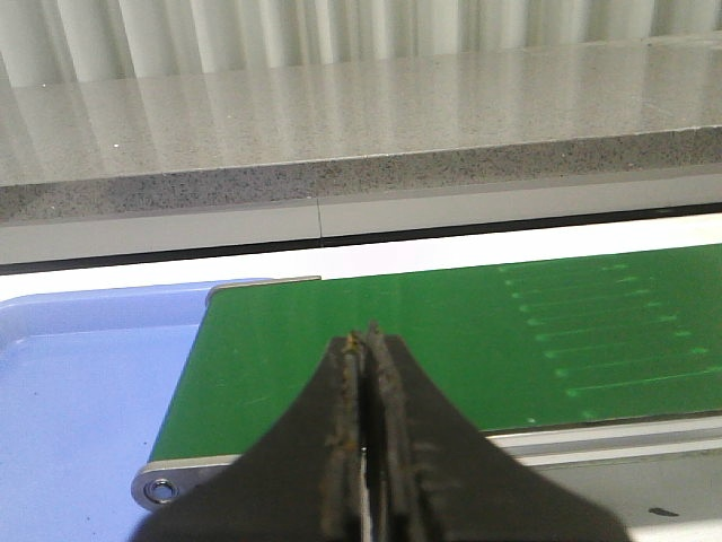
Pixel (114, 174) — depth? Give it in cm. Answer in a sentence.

Seen from the camera, pixel (114, 174) lies at a depth of 54.2 cm.

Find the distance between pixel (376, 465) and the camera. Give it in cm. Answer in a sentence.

Relative to the camera, pixel (376, 465) sits at a depth of 10.0 cm.

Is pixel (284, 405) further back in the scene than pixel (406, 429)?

yes

